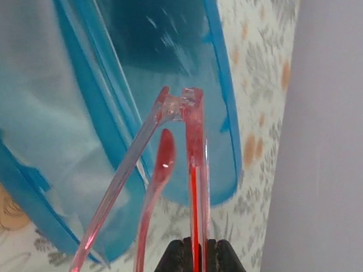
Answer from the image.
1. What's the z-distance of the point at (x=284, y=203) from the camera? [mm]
596
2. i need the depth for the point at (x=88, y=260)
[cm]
20.0
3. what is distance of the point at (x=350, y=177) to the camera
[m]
0.555
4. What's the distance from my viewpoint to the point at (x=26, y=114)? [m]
0.154
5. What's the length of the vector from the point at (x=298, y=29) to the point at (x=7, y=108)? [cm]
56.9
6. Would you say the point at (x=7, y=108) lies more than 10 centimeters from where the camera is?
yep
